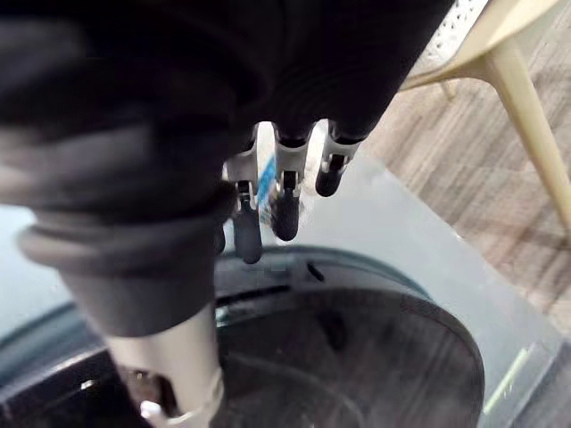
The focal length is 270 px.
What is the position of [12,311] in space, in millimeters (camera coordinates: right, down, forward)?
(-96, 31, 96)

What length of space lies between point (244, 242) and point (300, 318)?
0.052 metres

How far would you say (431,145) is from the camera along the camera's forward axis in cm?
72.3

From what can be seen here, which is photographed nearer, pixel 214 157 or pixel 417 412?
pixel 214 157

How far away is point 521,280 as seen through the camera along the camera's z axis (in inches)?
18.02

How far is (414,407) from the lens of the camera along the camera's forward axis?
19.4 centimetres

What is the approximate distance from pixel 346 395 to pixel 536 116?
0.308 m

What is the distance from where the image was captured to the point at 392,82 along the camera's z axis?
0.064m

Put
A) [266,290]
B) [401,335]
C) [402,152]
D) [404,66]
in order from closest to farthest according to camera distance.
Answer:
[404,66]
[266,290]
[401,335]
[402,152]

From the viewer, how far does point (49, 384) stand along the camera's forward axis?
100 mm

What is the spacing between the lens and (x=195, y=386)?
0.228 feet

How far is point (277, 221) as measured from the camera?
0.147m

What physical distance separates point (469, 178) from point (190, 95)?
72.0 centimetres

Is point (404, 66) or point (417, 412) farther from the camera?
point (417, 412)

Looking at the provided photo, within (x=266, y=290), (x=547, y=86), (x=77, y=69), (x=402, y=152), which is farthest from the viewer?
(x=402, y=152)

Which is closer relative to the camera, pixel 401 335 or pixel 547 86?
pixel 401 335

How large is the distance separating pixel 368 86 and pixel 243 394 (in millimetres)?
151

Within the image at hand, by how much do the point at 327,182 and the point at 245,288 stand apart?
6.8 cm

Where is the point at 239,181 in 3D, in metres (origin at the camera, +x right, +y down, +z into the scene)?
(-0.018, -0.020, 0.124)

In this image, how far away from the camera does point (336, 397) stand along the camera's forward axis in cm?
16.5

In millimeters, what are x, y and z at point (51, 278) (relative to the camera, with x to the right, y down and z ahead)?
(-84, 20, 99)

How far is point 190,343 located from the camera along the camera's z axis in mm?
64

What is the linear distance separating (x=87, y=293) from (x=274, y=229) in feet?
0.355
